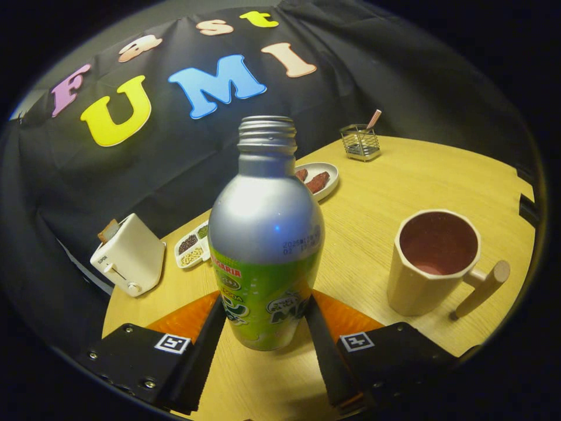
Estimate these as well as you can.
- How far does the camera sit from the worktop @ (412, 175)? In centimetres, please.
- 35.5 centimetres, roughly.
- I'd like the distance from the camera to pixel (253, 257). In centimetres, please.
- It's roughly 7.8 centimetres from the lens.
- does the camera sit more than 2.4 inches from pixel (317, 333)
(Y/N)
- Y.
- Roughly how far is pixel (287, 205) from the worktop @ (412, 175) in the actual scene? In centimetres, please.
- It comes to 41.5 centimetres.
